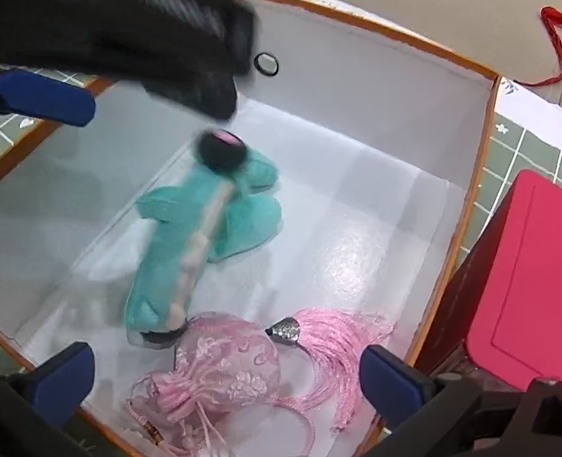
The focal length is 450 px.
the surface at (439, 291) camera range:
0.16 metres
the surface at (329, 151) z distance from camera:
0.36 metres
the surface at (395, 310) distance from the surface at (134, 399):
0.17 metres
